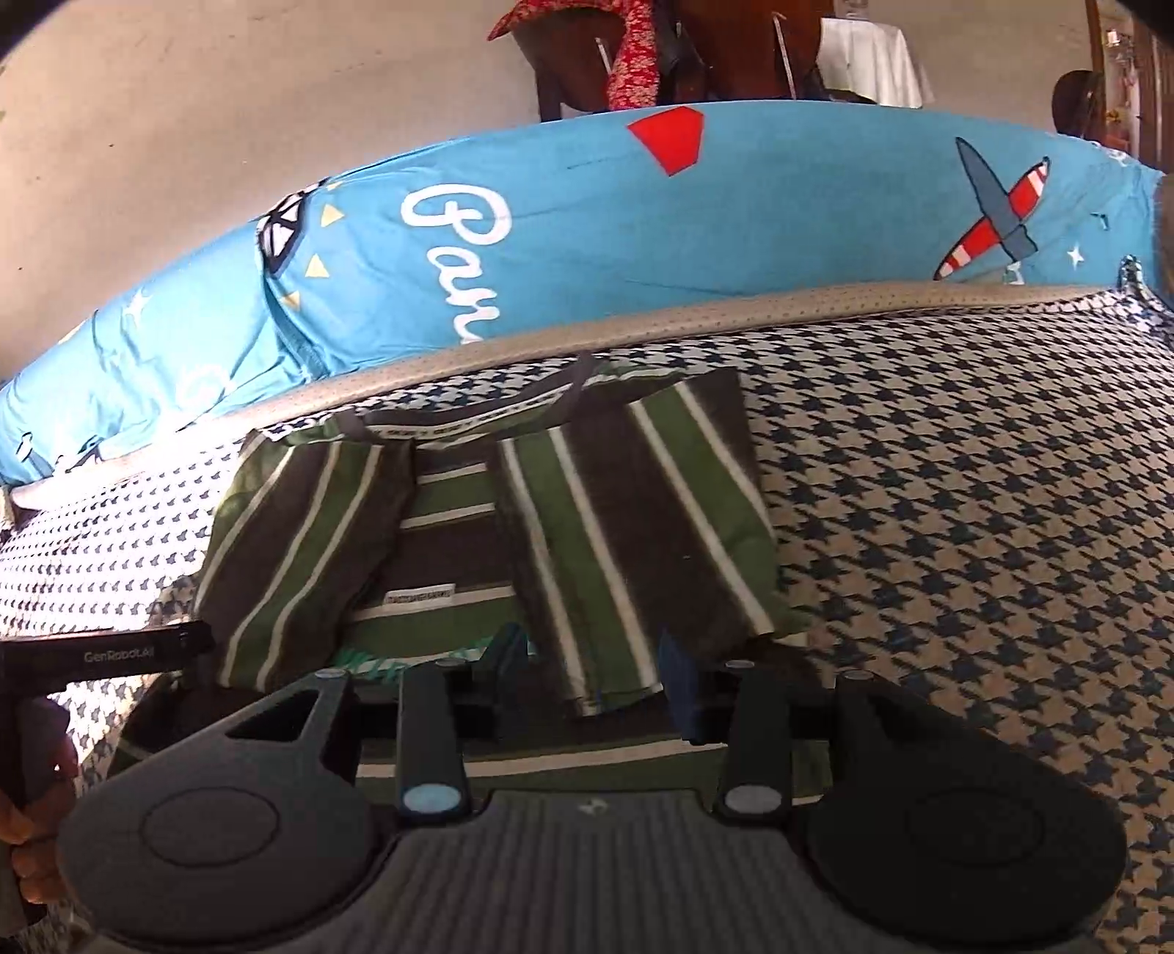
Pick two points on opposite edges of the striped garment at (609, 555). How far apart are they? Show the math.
Physical size ≈ 11.6 cm
Endpoints: (517, 581), (766, 511)
Apparent size = √((766 - 517)² + (581 - 511)²) = 259 px
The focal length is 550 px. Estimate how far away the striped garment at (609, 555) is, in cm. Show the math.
Distance from the camera = focal length × physical size / apparent size = 550 × 11.6 / 259 = 24.6 cm
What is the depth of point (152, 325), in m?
0.386
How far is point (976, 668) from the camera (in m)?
0.173
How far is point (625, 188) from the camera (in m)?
0.351
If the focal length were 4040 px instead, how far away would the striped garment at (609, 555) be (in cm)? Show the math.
Distance from the camera = focal length × physical size / apparent size = 4040 × 11.6 / 259 = 180.9 cm
